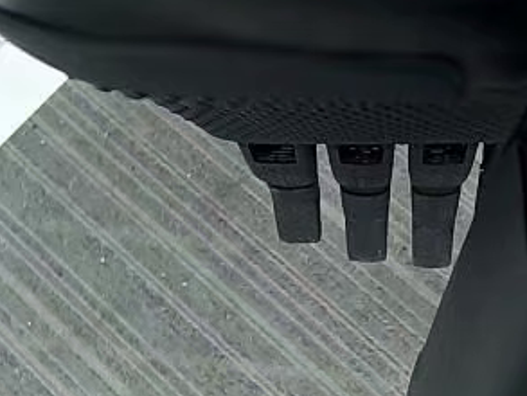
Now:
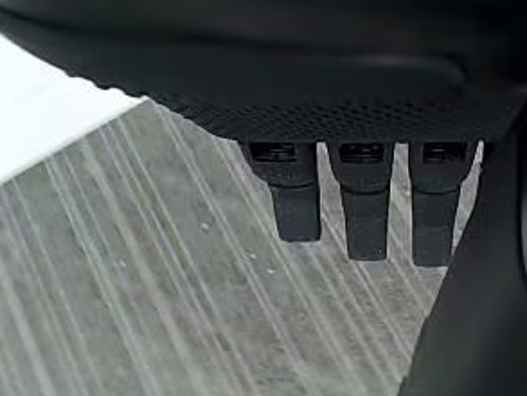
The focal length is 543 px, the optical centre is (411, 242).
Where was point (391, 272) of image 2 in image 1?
[307, 247]
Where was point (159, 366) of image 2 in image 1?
out of view
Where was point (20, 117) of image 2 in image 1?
out of view
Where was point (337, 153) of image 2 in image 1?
on the gripper
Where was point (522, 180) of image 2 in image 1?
on the gripper
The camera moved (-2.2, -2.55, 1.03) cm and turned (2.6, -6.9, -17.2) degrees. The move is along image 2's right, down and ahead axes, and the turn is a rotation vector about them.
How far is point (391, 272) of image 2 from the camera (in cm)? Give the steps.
In image 1: (307, 247)
Lens distortion: small
Without the rotation = (307, 247) rotated by (-2.6, 6.9, 17.2) degrees = (372, 250)
Parallax in y = 250 - 272 = -22 px
Pixels from centre = 250 - 242 = 8 px
Depth = (focal length · move down - pixels from centre · move ahead) / parallax = (543 · (-2.55) - 8 · 1.03) / (-22) = (-1384.65 - 8.24) / (-22) = -1392.89 / (-22) = 63.3 cm
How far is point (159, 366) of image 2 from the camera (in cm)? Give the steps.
In image 1: out of view, so can't triangulate
Depth ≈ 62.4 cm
